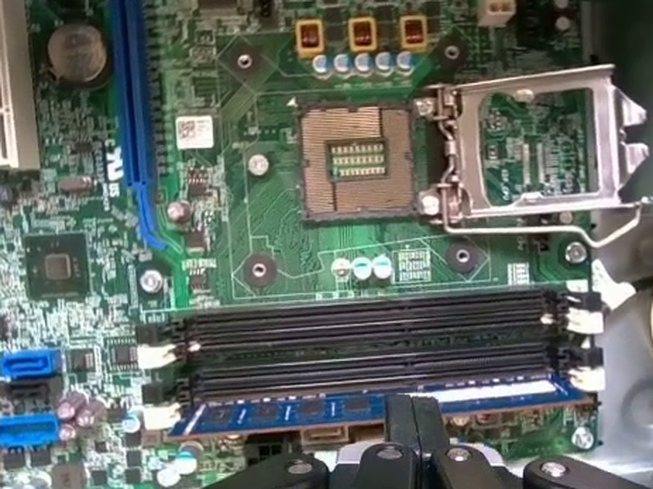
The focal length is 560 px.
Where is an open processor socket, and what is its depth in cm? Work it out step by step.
Location: (360, 159)
Edges: (354, 107), (360, 216)
Size in the image = √((360 - 354)² + (216 - 107)²) = 109 px
Actual size ≈ 3.9 cm
Depth = focal length × actual size / size in the image = 560 × 3.9 / 109 = 20.0 cm
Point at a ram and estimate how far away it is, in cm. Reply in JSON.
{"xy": [302, 412], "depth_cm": 18.7}
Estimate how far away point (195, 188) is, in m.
0.199
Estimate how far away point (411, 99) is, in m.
0.201
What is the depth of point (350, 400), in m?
0.192
